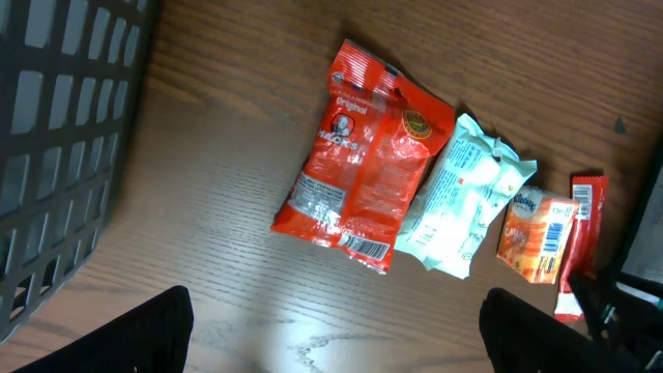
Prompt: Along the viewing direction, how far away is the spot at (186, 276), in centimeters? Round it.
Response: 31cm

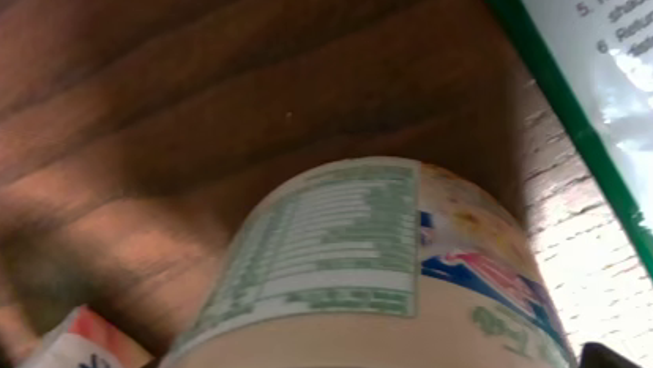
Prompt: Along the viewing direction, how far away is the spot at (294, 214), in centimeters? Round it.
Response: 9cm

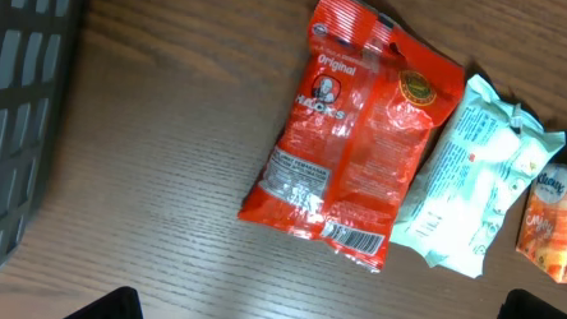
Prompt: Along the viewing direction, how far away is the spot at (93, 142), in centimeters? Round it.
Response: 30cm

